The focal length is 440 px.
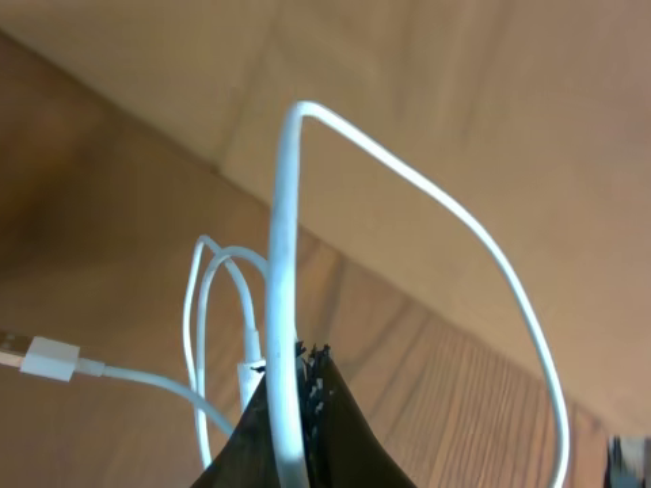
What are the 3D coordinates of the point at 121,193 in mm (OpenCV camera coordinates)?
(-136, -34, 284)

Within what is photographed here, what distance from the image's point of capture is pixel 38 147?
0.27 metres

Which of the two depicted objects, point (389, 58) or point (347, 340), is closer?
point (389, 58)

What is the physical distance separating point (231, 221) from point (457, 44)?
7.27 inches

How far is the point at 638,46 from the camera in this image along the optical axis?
165 millimetres

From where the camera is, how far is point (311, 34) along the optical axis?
207 millimetres

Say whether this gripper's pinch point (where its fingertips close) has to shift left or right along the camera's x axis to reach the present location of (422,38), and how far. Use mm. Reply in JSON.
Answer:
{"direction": "right", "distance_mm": 48}

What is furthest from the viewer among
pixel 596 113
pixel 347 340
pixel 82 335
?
pixel 347 340

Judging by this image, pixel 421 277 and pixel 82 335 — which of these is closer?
pixel 82 335

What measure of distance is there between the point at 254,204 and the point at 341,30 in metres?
0.15

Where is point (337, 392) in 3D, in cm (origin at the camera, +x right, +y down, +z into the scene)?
(0.2, 2.7, 7.9)

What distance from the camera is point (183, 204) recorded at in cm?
29.9

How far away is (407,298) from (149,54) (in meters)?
0.24

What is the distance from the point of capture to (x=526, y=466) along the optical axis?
33.3cm

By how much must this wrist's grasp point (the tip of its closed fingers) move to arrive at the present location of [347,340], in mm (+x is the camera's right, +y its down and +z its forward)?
(22, 33, 216)

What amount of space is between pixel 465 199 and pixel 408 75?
8.3 centimetres

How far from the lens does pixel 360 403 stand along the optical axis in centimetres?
29.8

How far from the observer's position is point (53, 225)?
10.23 inches

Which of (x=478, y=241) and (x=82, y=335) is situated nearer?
(x=82, y=335)

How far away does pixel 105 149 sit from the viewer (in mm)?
290

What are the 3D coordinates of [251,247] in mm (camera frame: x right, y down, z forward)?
(-52, 2, 306)

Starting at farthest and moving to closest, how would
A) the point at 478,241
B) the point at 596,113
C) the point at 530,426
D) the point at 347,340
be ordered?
the point at 530,426
the point at 347,340
the point at 478,241
the point at 596,113

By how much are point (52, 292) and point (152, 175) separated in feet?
0.33

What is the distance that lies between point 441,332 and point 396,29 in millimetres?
229

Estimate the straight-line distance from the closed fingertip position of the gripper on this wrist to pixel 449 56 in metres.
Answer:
0.16

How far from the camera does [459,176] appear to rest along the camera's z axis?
0.24 metres

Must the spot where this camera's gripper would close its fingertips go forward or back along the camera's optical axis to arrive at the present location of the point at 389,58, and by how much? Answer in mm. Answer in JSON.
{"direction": "forward", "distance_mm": 109}
